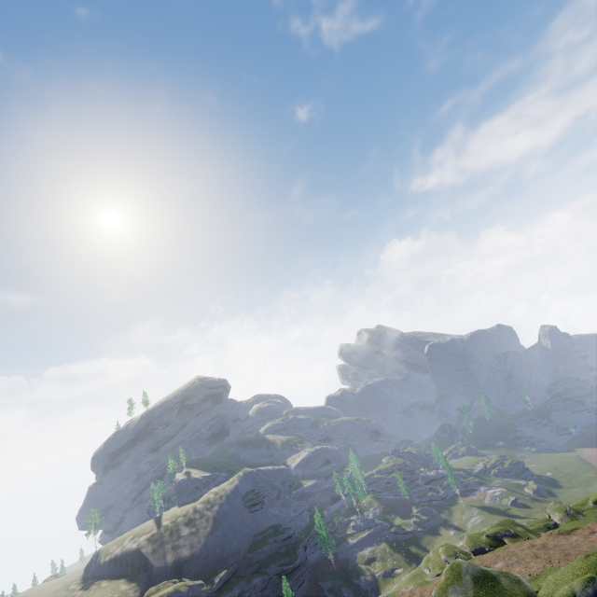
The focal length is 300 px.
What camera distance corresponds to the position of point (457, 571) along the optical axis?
100 feet

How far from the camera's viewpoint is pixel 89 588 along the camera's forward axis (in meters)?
76.8

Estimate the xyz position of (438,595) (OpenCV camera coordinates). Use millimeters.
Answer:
(13727, 29051, 29188)

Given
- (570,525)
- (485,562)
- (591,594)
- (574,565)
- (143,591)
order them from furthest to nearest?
(143,591) → (570,525) → (485,562) → (574,565) → (591,594)

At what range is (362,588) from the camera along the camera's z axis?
249ft

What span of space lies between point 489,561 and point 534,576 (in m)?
6.19

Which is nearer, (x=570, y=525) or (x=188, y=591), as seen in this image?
(x=570, y=525)

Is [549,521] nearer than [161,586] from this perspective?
Yes

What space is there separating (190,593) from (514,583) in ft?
234

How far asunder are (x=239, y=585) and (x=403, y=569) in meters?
42.4

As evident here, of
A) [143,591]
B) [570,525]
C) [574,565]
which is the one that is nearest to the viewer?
[574,565]

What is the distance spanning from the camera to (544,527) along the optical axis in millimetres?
47219

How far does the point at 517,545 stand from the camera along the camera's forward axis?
142 feet

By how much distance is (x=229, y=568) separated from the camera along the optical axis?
76.4 meters

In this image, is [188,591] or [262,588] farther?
[262,588]

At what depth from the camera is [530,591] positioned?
27641 millimetres

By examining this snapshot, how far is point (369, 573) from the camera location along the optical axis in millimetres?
79750

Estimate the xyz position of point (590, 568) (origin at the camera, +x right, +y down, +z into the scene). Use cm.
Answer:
(2403, 2226, 2461)

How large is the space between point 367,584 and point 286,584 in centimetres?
2297

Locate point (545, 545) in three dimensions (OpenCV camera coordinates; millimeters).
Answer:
(34741, 34741, 42031)

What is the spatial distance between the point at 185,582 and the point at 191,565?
7534 millimetres

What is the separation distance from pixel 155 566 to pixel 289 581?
1370 inches

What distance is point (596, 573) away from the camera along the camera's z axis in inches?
950
